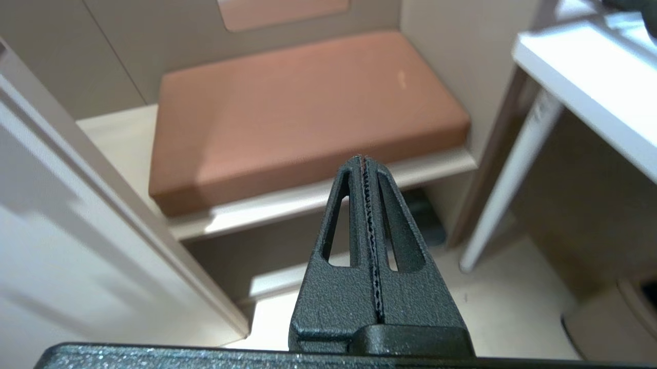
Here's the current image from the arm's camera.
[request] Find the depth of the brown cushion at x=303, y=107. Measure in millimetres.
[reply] 765 millimetres
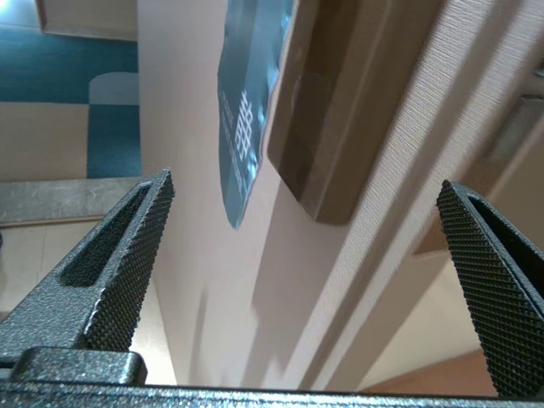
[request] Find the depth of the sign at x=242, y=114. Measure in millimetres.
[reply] 150 millimetres
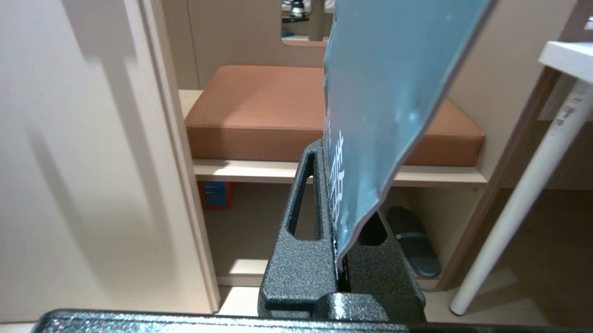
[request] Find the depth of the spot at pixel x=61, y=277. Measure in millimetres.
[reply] 695 millimetres
